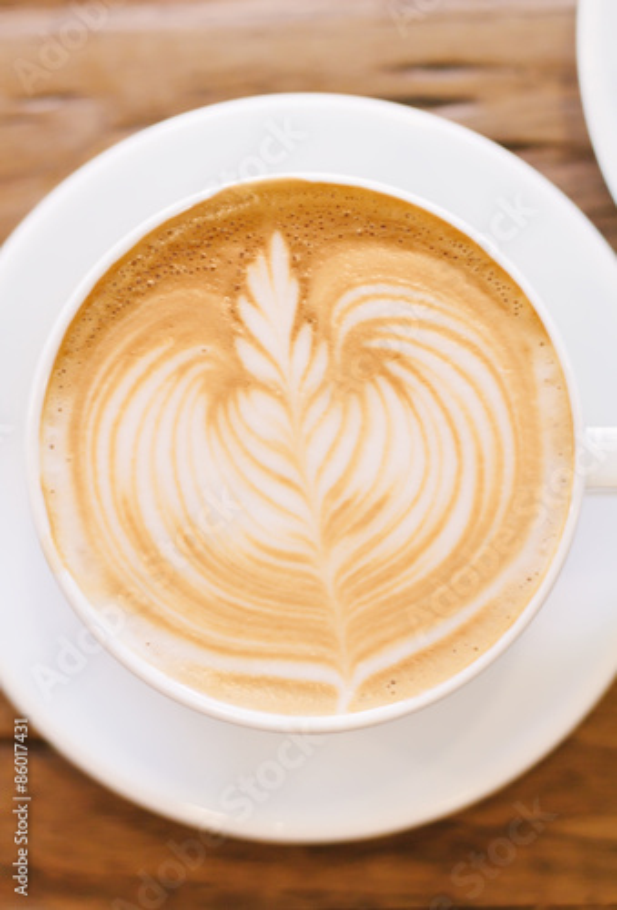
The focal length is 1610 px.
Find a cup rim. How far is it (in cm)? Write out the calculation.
Position in the image: (151, 668)
Opposite edges: (162, 210), (397, 717)
Span in the image = √((397 - 162)² + (717 - 210)²) = 559 px
Real span ≈ 9.4 cm
Distance from the camera = focal length · real span / span in the image = 1610 · 9.4 / 559 = 27.1 cm
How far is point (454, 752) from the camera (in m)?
0.295
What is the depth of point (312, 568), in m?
0.278
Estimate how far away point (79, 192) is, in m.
0.297
